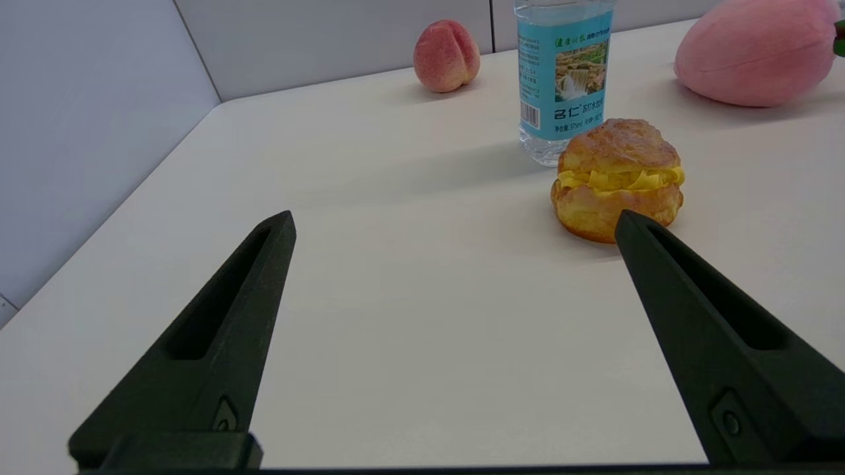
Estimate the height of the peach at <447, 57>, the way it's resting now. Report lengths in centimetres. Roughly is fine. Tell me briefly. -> As it sits, the peach at <447, 57> is 7 cm tall.
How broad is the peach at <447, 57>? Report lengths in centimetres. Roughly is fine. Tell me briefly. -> Edge to edge, the peach at <447, 57> spans 7 cm.
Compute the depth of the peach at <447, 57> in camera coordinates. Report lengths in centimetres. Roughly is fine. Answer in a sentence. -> The camera's distance to the peach at <447, 57> comes out to 47 cm.
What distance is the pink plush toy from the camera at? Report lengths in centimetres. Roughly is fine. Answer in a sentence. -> The pink plush toy lies at roughly 33 cm from the camera.
